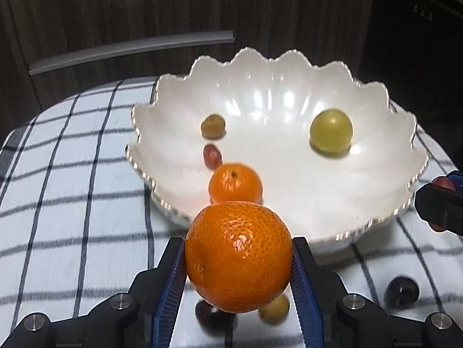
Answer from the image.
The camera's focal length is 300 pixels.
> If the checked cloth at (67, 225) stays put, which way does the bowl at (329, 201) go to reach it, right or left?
left
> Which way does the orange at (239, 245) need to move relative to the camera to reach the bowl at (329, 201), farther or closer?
farther
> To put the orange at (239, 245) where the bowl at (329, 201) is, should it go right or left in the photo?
right
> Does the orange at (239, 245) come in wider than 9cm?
No.
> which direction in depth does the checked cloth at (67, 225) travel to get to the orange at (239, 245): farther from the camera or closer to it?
closer
